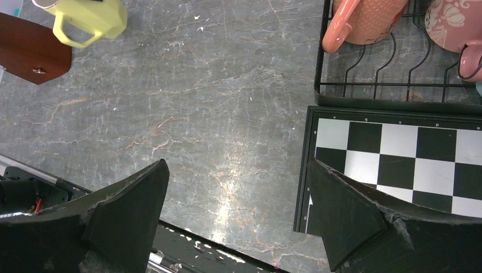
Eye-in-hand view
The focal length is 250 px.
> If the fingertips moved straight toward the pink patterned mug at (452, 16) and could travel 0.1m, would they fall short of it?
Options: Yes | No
Yes
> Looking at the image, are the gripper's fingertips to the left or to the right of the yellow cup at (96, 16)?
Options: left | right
right
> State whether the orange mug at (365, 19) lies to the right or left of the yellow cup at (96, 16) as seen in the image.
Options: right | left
right
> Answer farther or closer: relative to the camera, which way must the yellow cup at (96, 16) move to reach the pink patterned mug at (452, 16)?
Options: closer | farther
closer
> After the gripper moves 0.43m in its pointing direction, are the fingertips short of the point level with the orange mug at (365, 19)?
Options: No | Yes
No
